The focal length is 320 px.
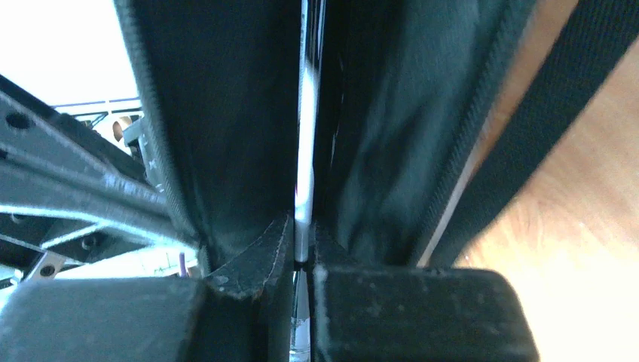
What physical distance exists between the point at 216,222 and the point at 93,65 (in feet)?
1.879

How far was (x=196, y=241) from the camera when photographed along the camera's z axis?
12.4cm

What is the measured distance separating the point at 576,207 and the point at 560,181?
1.2cm

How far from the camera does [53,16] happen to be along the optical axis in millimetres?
458

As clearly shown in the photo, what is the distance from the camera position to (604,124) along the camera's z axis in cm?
11.6

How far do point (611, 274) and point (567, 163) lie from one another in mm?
45

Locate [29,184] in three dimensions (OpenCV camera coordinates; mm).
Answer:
(-104, 2, 117)

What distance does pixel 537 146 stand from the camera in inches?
5.36

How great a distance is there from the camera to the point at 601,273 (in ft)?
0.415

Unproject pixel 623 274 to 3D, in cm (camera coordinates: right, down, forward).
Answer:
(11.6, 3.6, 12.1)

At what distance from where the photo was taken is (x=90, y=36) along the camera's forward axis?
0.504 m

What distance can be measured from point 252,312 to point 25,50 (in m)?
0.641

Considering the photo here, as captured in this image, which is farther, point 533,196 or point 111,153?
point 111,153

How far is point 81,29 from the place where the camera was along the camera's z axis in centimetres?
49.0

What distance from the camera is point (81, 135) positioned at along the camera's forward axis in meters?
0.160

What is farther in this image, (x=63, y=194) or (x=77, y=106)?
(x=77, y=106)

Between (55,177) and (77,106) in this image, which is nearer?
(55,177)
